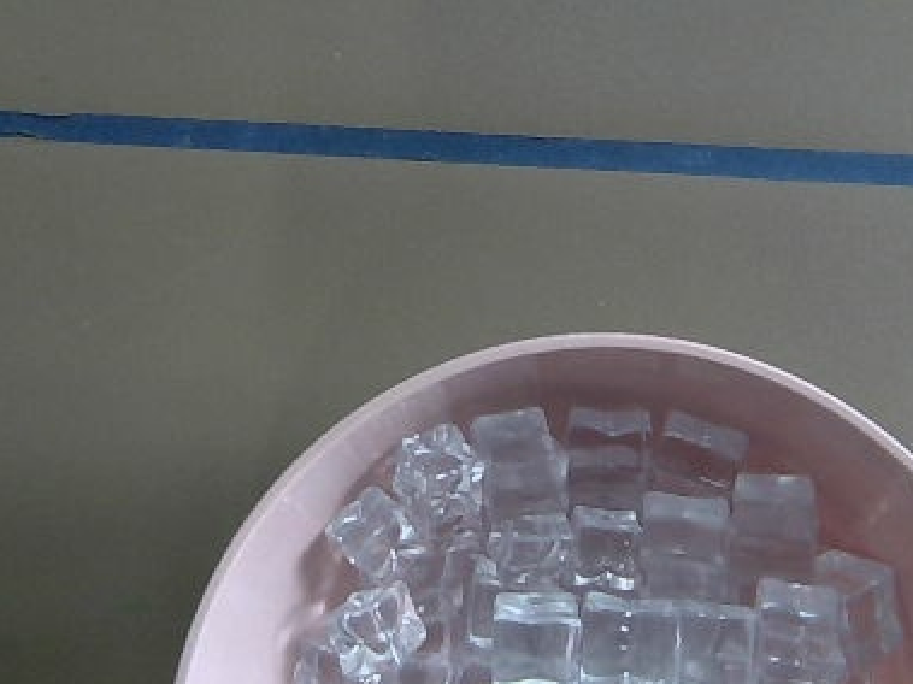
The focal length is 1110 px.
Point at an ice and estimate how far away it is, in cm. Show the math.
Pixel: (535, 661)
Edge pixels: (495, 646), (579, 646)
Span in pixels = 579 − 495 = 84 px
Real span ≈ 2.2 cm
Depth = focal length × real span / span in pixels = 1110 × 2.2 / 84 = 29.1 cm
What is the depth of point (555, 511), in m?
0.303
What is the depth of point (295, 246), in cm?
36.7
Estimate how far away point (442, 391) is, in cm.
27.0
